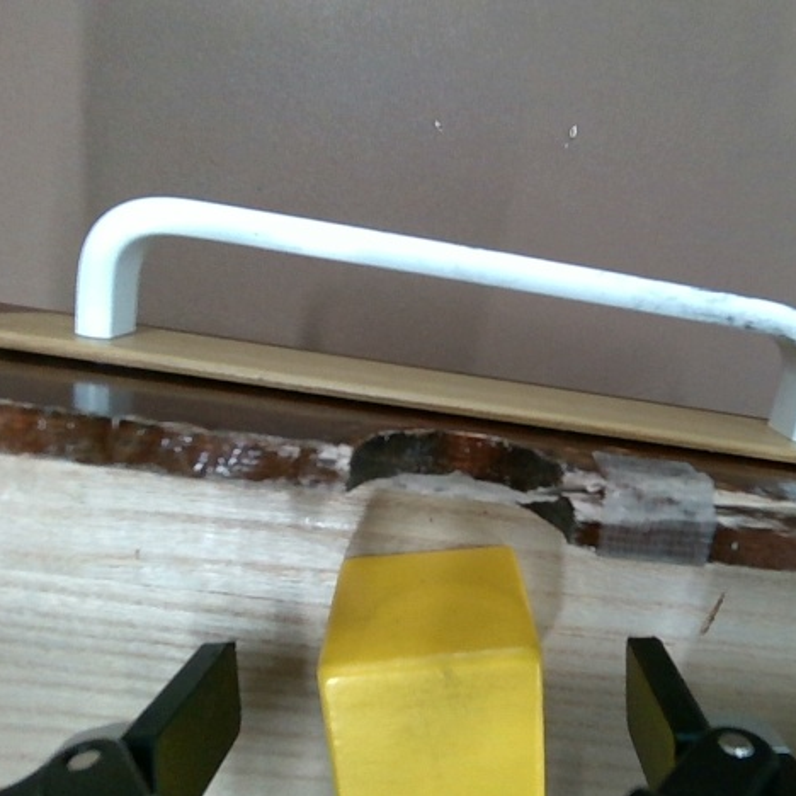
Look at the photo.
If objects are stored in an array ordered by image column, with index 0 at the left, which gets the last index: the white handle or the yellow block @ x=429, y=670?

the yellow block

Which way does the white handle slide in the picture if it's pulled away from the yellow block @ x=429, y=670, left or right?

left

